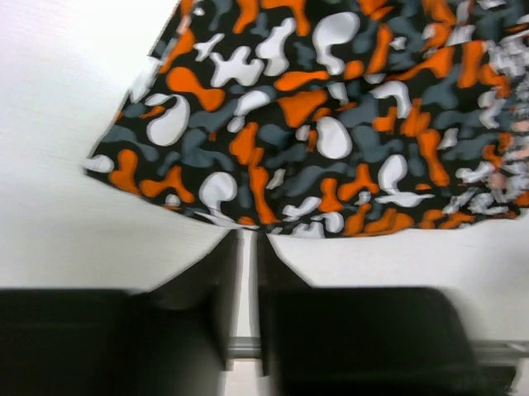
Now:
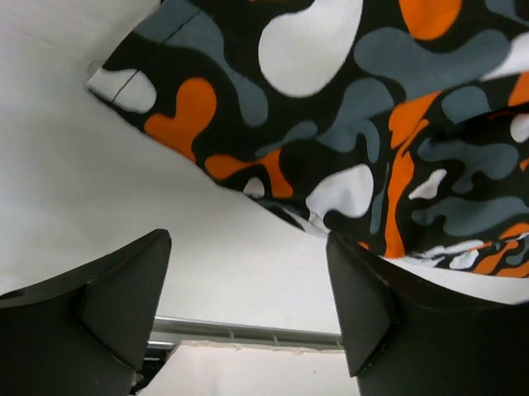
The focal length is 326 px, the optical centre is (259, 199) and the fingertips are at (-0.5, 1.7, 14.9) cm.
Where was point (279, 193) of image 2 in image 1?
[186, 200]
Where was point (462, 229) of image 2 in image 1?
[294, 191]
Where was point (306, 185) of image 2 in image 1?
[196, 190]
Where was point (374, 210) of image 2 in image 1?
[242, 196]
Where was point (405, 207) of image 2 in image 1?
[267, 194]
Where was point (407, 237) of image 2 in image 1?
[272, 208]
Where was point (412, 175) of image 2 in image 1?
[267, 177]
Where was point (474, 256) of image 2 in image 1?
[340, 220]
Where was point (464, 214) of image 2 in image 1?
[293, 184]
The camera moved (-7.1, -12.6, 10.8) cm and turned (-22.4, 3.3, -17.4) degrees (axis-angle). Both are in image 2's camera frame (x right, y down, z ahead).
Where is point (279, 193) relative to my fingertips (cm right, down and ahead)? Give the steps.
Same point in image 1: (186, 200)
Lens distortion: small
Without the rotation = (186, 200) rotated by (22.4, -3.3, 17.4) degrees = (182, 38)
Disparity in y = 38 − 193 = -155 px
Pixels from centre = 38 − 199 = -161 px
Depth = (focal length × move down − pixels from centre × move ahead) / disparity = (326 × (-12.6) − (-161) × 10.8) / (-155) = (-4107.6 − (-1738.8)) / (-155) = -2368.8 / (-155) = 15.3 cm
Right of the camera = (x − centre x) × depth / focal length = (279 − 259) × 15.3 / 326 = 0.9 cm
Down from the camera = (y − centre y) × depth / focal length = (193 − 199) × 15.3 / 326 = -0.3 cm
From the fingertips = (right, down, depth) − fingertips = (0.9, -0.3, 15.3) − (-0.5, 1.7, 14.9) = (1.4, -2.0, 0.4) cm
Would closing now pinch that exact spot? no
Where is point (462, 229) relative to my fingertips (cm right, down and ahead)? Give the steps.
Same point in image 1: (294, 191)
Lens distortion: small
Without the rotation = (294, 191) rotated by (22.4, -3.3, 17.4) degrees = (299, 67)
Disparity in x = 299 − 462 = -163 px
Pixels from centre = 299 − 259 = 40 px
Depth = (focal length × move right − pixels from centre × move ahead) / disparity = (326 × (-7.1) − 40 × 10.8) / (-163) = (-2314.6 − 432) / (-163) = -2746.6 / (-163) = 16.9 cm
Right of the camera = (x − centre x) × depth / focal length = (462 − 259) × 16.9 / 326 = 10.5 cm
Down from the camera = (y − centre y) × depth / focal length = (229 − 199) × 16.9 / 326 = 1.6 cm
From the fingertips = (right, down, depth) − fingertips = (10.5, 1.6, 16.9) − (-0.5, 1.7, 14.9) = (11.0, -0.1, 2.0) cm
Would closing now pinch that exact spot? no
